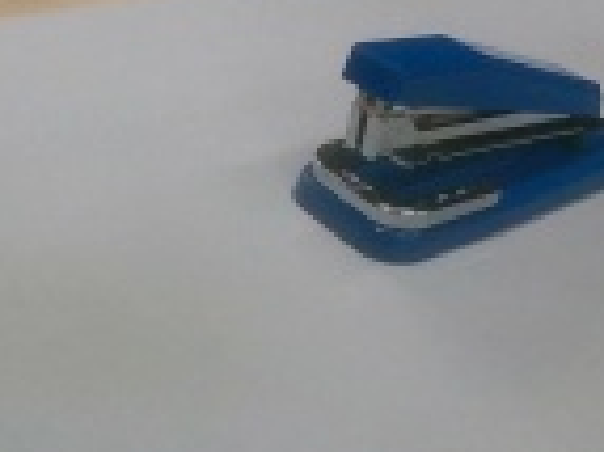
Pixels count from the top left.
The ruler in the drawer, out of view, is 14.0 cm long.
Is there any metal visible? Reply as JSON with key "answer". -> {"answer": "yes"}
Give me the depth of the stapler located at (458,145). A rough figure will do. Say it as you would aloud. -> three hundred fifteen millimetres
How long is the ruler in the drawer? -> The ruler in the drawer is 14.0 cm long.
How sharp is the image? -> Blurry and low resolution
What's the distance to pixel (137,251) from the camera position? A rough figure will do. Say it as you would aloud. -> two hundred eighty-five millimetres
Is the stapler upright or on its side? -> The stapler is sitting upright on its base.
